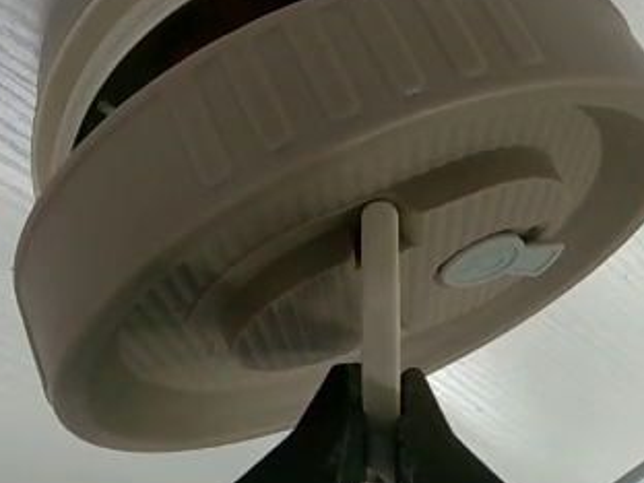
* **range to the surface at (302, 397):** 168 mm
* **viewer distance to the surface at (488, 201):** 121 mm
* **more remote of the surface at (640, 95) and the surface at (182, 368):** the surface at (182, 368)
* **depth of the surface at (570, 298):** 288 mm
* **farther of the surface at (587, 129) and the surface at (535, 263):** the surface at (535, 263)
* **point-to-point distance the surface at (587, 129)–the surface at (488, 201):** 19 mm
